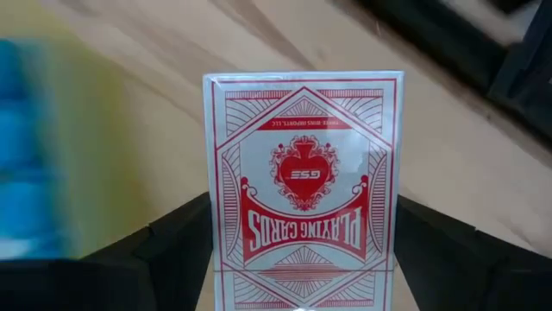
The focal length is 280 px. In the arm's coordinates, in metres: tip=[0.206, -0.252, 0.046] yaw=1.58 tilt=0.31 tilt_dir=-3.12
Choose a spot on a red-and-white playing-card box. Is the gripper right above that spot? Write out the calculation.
Red-and-white playing-card box: pixel (304, 173)
Where the gripper would land: (303, 205)
Offset right in the image ≈ -0.001 m
Offset up in the image ≈ 0.014 m
Image right, in the arm's axes = (cos(yaw), sin(yaw)) = (cos(1.58), sin(1.58)) = (-0.009, 1.000)
Image up, in the arm's axes = (-sin(yaw), cos(yaw)) = (-1.000, -0.009)
Move = offset right × image right + offset up × image up = -0.001 × (-0.009, 1.000) + 0.014 × (-1.000, -0.009) = (-0.014, -0.001) m
New position = tip + move = (0.206, -0.252) + (-0.014, -0.001) = (0.192, -0.253) m
Distance to move = √((-0.014)² + (-0.001)²) = 0.014 m
Lined up (within 0.02 m)? 0.014 < 0.02, so yes
